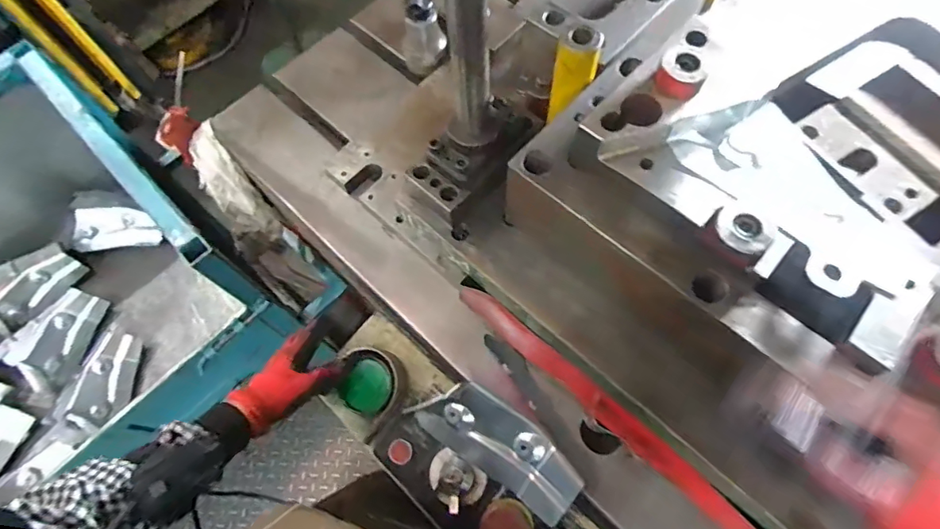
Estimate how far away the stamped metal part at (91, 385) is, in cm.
104.6
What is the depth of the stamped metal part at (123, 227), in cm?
116.1
